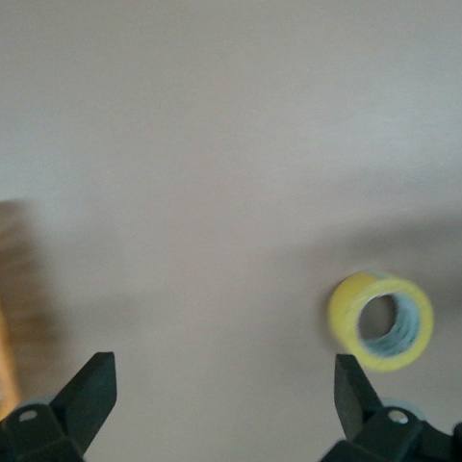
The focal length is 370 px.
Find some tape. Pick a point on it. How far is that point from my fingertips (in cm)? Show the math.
Where the fingertips would meet: at (225, 376), depth ≈ 16.4 cm
Tape: at (392, 351), depth ≈ 43.6 cm
Forward = object depth − fingertip depth = 43.6 − 16.4 = 27.2 cm
Right of the fingertips ≈ 17.9 cm
Down from the fingertips ≈ 7.5 cm
Distance = √(forward² + right² + down²) = √(27.2² + 17.9² + 7.5²) = 33.4 cm
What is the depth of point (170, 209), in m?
0.428
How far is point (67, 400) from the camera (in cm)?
11.6
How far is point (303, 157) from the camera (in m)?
0.438
